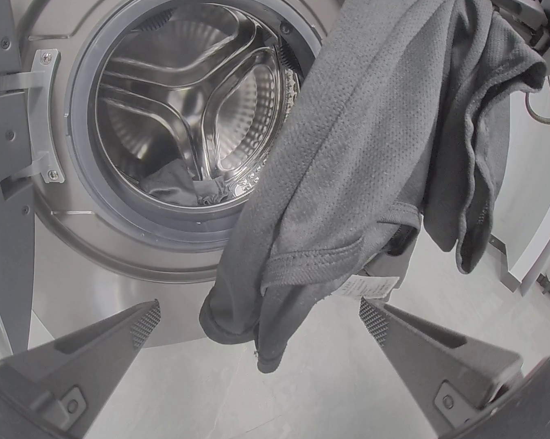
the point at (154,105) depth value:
14.5 inches
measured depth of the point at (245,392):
14.5 inches
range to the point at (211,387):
13.9 inches
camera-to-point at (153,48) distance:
12.1 inches
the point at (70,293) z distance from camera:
8.4 inches
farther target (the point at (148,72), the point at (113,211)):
the point at (148,72)
